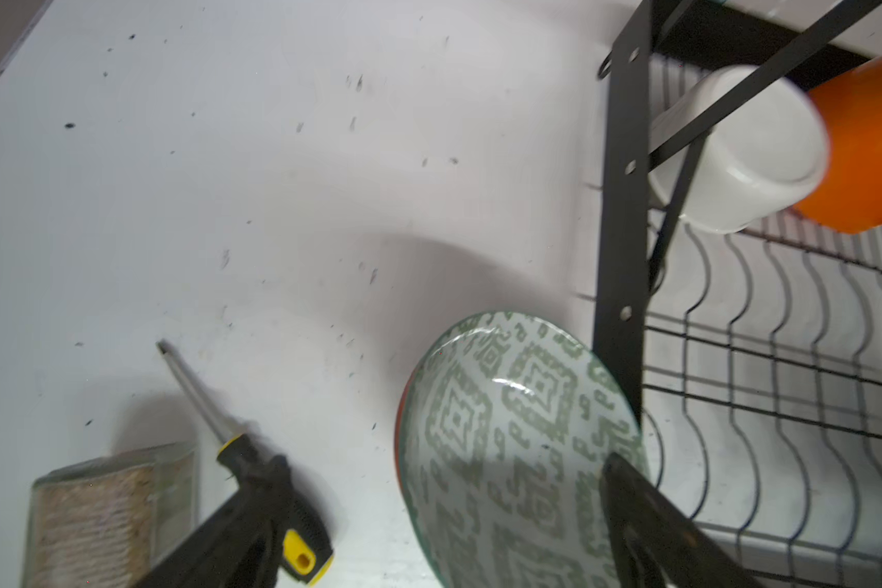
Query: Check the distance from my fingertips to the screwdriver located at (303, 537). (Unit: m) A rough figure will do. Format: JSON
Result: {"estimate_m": 0.14}
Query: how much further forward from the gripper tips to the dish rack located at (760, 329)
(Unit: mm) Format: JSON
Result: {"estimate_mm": 161}
